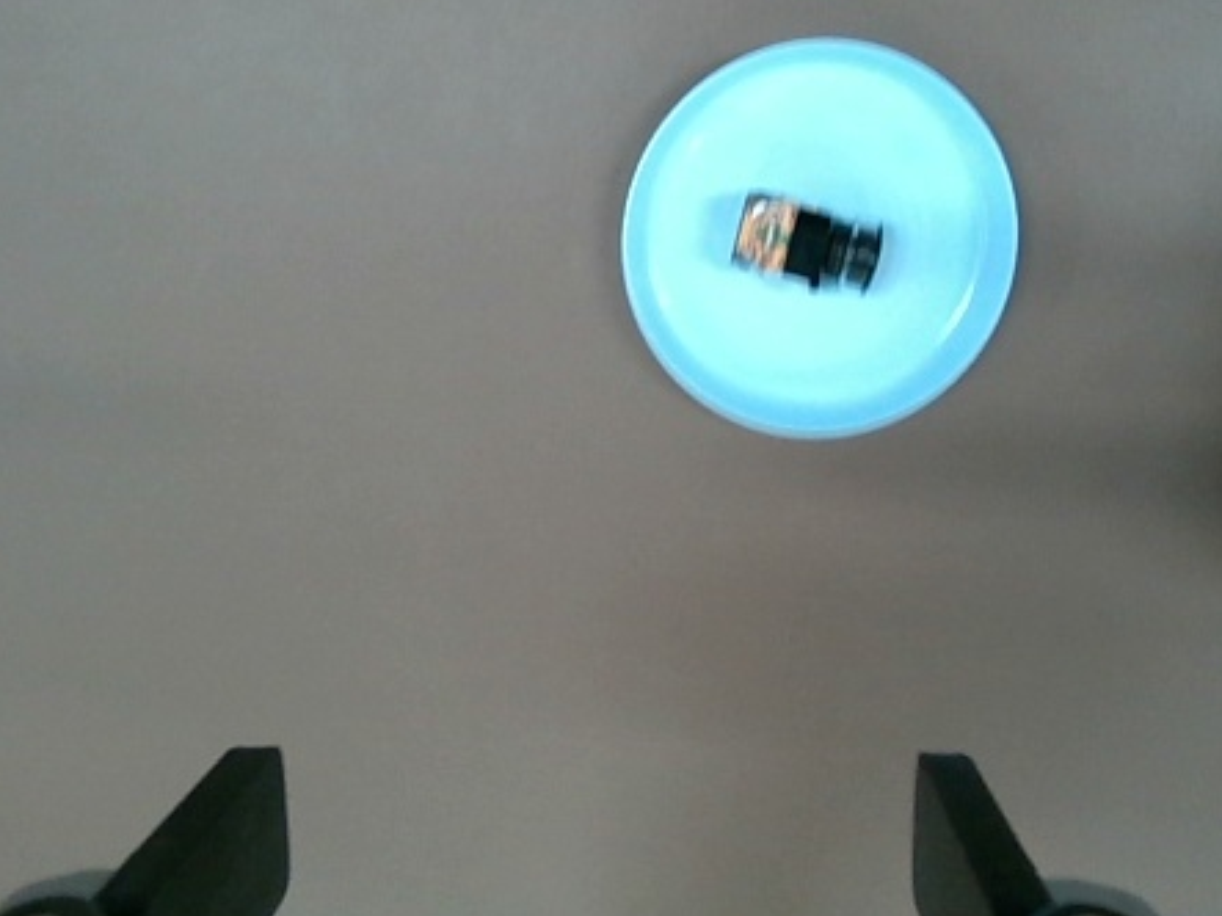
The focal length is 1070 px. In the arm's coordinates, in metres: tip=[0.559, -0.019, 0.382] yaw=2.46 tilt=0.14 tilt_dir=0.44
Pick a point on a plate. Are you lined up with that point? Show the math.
Plate: at (936, 343)
Spot straight below the gripper: (691, 374)
Error right in the image ~ 0.119 m
Error up in the image ~ 0.013 m
Image right, in the arm's axes = (cos(yaw), sin(yaw)) = (cos(2.46), sin(2.46)) = (-0.777, 0.630)
Image up, in the arm's axes = (-sin(yaw), cos(yaw)) = (-0.630, -0.777)
Move = error right * image right + error up * image up = 0.119 * (-0.777, 0.630) + 0.013 * (-0.630, -0.777) = (-0.101, 0.065) m
Target = tip + move = (0.559, -0.019) + (-0.101, 0.065) = (0.458, 0.046) m
Distance to move = sqrt((-0.101)**2 + 0.065**2) = 0.120 m
Lined up (within 0.02 m)? 0.120 >= 0.02, so no
